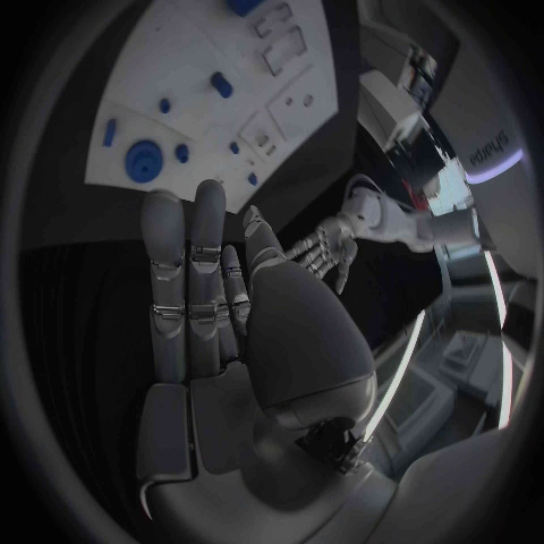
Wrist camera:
(1) In this picture, how far from the camera is pixel (x=348, y=159)? Answer in a sentence.
Solution: Its depth is about 53.9 cm.
(2) Which lies at a shorter distance from the camera: pixel (x=290, y=168) or pixel (x=158, y=185)? Answer in a sentence.
Solution: Pretty sure it's pixel (x=158, y=185).
(3) Estimate depth: pixel (x=245, y=137). Tell me briefly.
Solution: 24.5 cm from the camera.
(4) Measure how far pixel (x=290, y=168) and pixel (x=158, y=185) are from each other. Tell me briefly.
Solution: 35.8 cm
